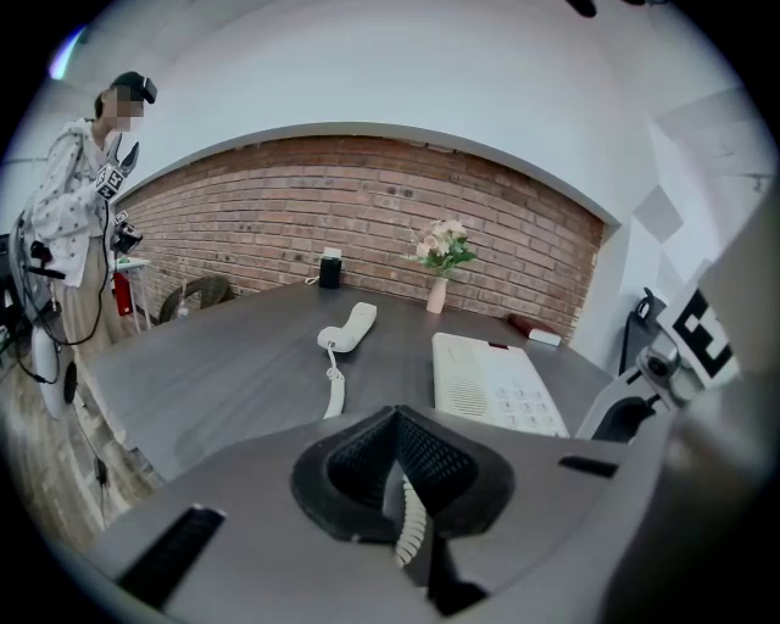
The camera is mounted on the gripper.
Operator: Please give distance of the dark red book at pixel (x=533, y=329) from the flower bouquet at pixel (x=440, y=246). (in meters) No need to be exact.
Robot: approx. 0.47m
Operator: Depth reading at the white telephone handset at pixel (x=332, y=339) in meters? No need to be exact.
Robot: approx. 0.25m
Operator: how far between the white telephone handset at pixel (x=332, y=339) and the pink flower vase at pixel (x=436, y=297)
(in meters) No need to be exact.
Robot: approx. 0.48m
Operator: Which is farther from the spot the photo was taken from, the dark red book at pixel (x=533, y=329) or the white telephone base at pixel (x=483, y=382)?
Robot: the dark red book
